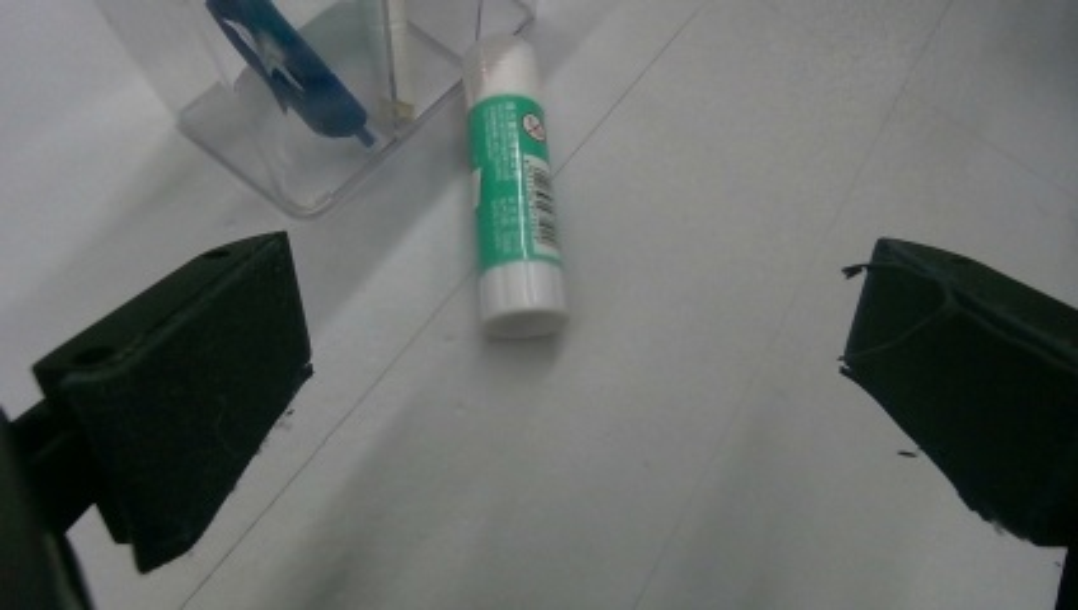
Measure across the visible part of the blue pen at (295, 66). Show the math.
Real size ≈ 1.5 cm
Endpoints: (271, 88), (313, 52)
Size in pixels = √((313 - 271)² + (88 - 52)²) = 55 px
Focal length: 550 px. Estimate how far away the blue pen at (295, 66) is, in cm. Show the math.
Depth = focal length · real size / size in pixels = 550 · 1.5 / 55 = 15.0 cm
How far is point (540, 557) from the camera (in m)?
0.144
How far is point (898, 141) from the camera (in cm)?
22.4
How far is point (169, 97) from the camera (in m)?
0.177
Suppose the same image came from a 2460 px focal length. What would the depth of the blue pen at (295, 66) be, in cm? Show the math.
Depth = focal length · real size / size in pixels = 2460 · 1.5 / 55 = 67.1 cm
